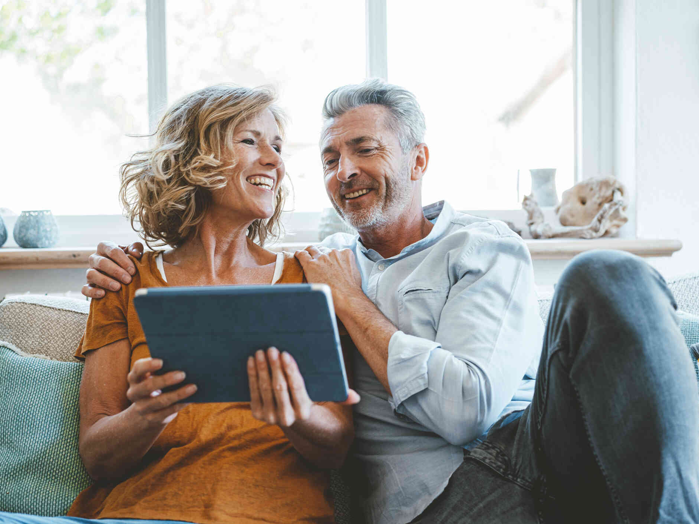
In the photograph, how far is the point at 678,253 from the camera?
92.3 inches

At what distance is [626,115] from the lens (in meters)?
2.40

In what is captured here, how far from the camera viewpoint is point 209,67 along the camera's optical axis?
2478 mm

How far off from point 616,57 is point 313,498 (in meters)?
2.17

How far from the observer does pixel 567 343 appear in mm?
954

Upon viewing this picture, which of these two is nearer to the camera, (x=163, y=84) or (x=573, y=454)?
(x=573, y=454)

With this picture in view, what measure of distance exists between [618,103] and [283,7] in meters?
1.41

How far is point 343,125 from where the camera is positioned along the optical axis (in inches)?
60.9

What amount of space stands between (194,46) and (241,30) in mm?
204

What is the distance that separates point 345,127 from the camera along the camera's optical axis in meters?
1.54

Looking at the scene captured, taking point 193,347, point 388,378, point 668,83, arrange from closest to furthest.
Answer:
point 193,347 → point 388,378 → point 668,83

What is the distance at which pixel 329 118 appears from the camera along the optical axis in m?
1.60

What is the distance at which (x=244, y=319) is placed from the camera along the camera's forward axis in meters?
0.82

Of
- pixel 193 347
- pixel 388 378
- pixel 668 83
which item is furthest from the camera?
pixel 668 83

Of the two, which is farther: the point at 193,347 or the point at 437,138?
the point at 437,138

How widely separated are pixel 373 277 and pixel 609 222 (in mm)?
1238

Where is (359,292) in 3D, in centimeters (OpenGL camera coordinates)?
(2, -7, -132)

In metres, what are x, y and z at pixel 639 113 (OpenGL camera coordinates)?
(1.09, 0.55, -2.31)

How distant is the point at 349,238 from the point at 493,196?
1038 mm

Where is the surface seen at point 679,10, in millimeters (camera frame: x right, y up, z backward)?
(1228, 938, -2301)

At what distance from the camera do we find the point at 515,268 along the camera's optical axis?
1289mm

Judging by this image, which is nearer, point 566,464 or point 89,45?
point 566,464

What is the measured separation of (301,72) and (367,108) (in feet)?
3.52
